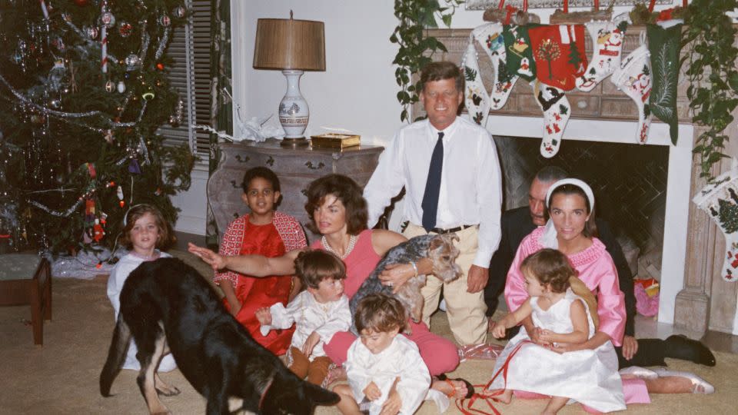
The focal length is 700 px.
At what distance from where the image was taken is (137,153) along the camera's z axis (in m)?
5.59

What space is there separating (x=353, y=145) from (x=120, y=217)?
81.1 inches

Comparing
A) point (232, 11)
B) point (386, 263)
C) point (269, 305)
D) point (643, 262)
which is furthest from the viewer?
point (232, 11)

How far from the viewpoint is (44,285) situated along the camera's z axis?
14.1ft

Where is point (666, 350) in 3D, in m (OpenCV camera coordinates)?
(1.53, 0.73, 3.61)

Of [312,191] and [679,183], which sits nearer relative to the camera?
[312,191]

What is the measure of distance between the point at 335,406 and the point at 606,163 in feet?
9.07

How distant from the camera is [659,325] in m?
4.43

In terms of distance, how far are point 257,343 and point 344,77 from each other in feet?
10.6

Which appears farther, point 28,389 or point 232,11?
point 232,11

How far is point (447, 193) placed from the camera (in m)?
3.78

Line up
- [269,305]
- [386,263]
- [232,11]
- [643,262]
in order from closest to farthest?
1. [386,263]
2. [269,305]
3. [643,262]
4. [232,11]

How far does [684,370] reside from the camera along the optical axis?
12.1 feet

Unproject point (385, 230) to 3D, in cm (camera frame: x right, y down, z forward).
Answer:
(8, 12, 354)

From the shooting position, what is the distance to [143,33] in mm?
5512

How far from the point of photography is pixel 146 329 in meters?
2.96

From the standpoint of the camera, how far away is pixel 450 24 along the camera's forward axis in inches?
192

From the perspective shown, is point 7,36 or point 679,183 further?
point 7,36

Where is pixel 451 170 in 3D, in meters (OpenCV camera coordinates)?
(0.44, -0.20, 3.76)

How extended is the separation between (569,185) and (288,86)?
8.51 ft

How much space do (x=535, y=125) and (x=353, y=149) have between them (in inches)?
49.8

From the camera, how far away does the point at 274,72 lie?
5867mm

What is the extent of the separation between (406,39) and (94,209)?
269 cm
